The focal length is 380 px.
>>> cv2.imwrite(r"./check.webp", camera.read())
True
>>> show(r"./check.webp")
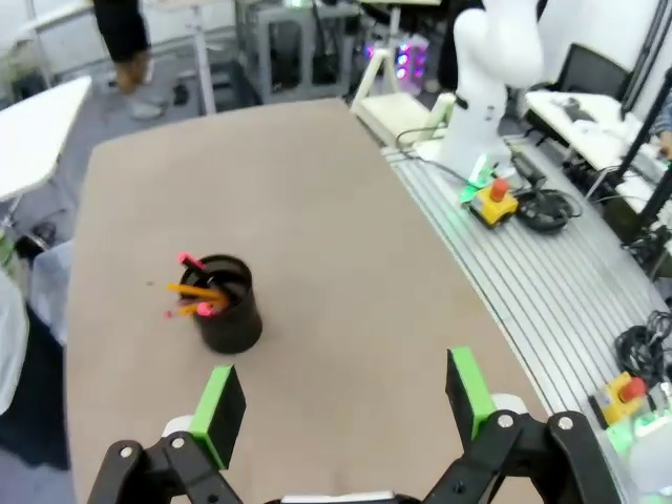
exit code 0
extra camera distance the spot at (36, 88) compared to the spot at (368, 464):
2.08 meters.
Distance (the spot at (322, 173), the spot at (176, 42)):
3.68 meters.
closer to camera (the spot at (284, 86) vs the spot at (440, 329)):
The spot at (440, 329).
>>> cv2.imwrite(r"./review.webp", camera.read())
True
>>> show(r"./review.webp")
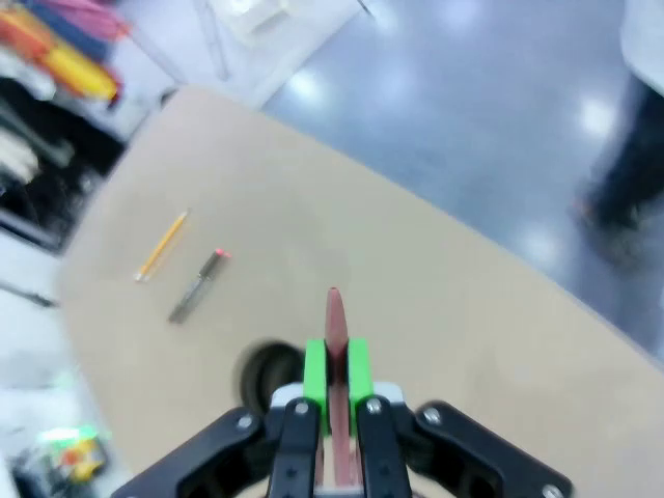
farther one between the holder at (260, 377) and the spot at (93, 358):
The spot at (93, 358).
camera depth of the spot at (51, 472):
0.67 meters.
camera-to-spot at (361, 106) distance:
1.74 meters.
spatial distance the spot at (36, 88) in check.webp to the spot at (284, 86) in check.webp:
2.45 meters.
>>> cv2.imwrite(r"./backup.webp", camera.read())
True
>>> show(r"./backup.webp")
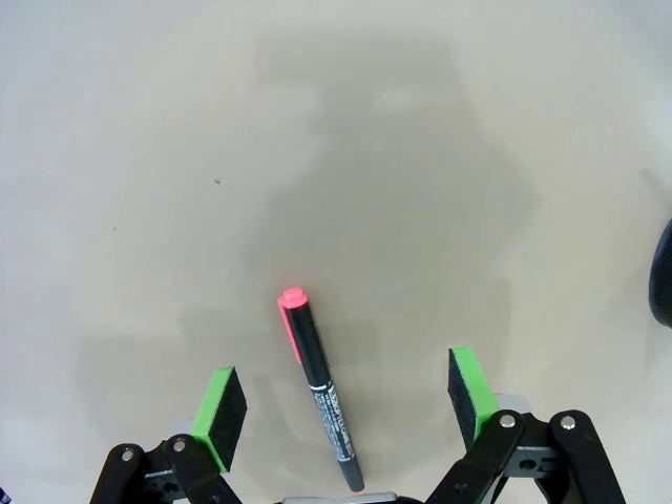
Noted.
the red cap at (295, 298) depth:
0.16 meters.
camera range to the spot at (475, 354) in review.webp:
0.36 meters.
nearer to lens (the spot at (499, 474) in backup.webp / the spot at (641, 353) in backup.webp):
The spot at (499, 474) in backup.webp.
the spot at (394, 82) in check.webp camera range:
1.34 meters.
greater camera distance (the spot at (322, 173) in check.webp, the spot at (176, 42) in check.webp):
The spot at (176, 42) in check.webp.
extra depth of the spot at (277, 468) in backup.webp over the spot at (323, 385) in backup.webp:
0.03 meters.
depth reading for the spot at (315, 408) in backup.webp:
0.18 meters.
